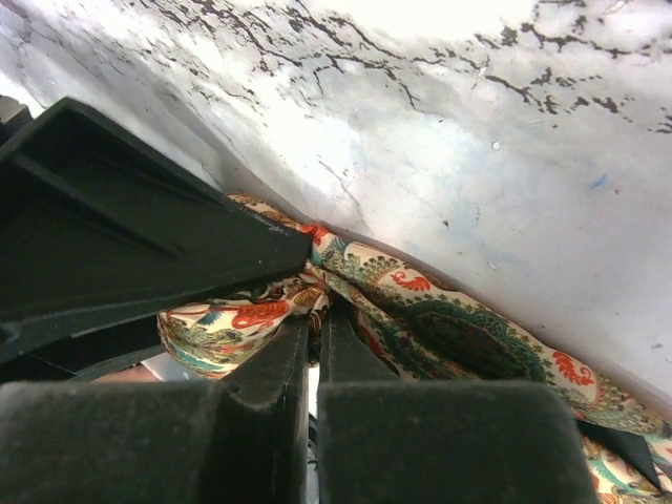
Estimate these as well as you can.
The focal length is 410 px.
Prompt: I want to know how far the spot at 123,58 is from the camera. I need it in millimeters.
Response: 135 millimeters

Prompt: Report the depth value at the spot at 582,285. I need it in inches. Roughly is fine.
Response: 4 inches

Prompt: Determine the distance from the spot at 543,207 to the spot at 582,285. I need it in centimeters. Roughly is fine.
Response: 2 centimeters

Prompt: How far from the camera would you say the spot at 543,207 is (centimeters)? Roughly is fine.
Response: 8 centimeters

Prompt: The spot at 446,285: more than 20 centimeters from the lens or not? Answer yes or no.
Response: no

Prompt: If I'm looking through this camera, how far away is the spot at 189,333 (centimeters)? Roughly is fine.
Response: 12 centimeters

